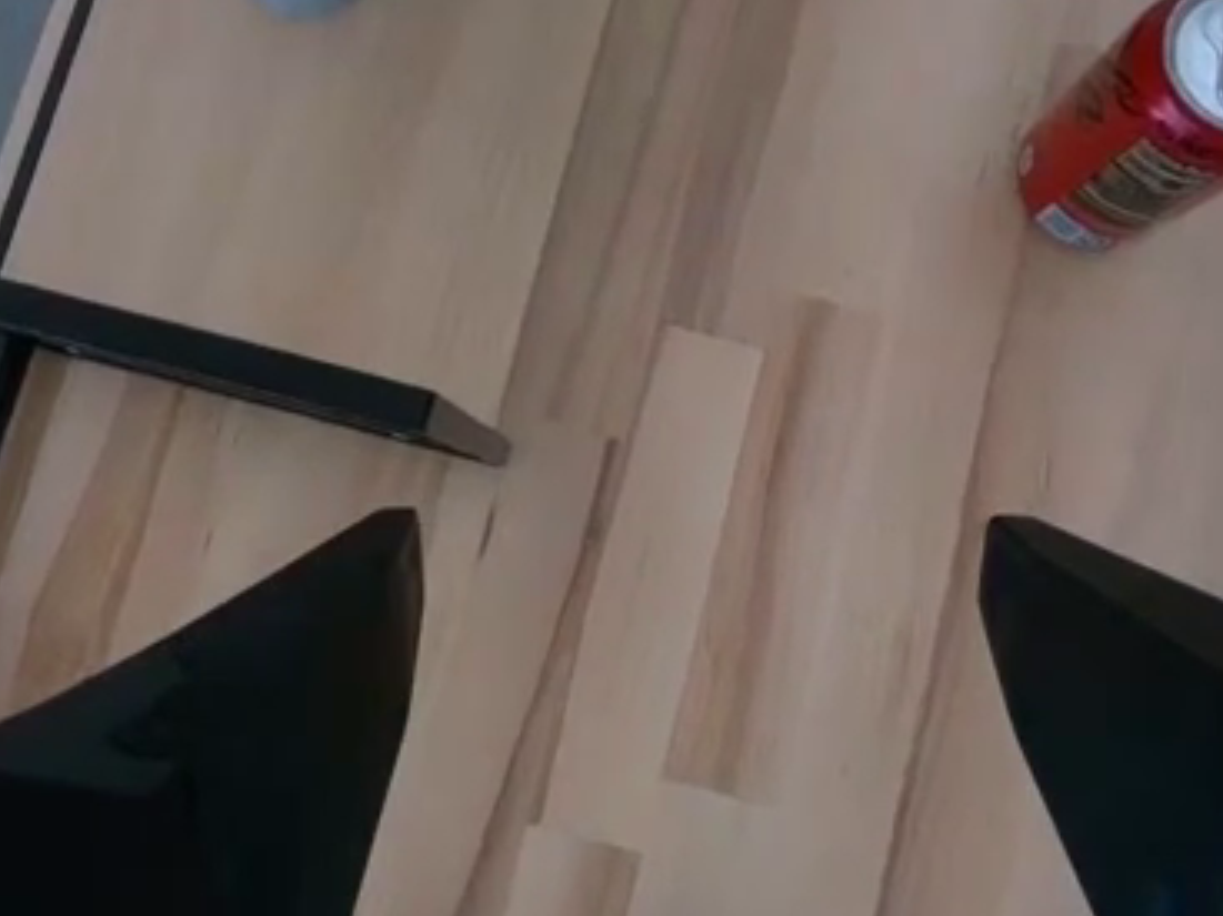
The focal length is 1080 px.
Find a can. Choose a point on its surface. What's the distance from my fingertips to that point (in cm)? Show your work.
Where the fingertips would meet: pixel (734, 576), depth: about 11.0 cm
Can: pixel (1194, 104), depth: about 33.5 cm
Forward = object depth - fingertip depth = 33.5 - 11.0 = 22.5 cm
Right of the fingertips: about 16.5 cm
Down from the fingertips: about -10.7 cm
Total distance = sqrt(forward^2 + right^2 + down^2) = sqrt(22.5^2 + 16.5^2 + (-10.7)^2) = 29.9 cm
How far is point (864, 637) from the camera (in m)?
0.430
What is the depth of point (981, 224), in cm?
45.4
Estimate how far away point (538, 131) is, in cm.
41.1
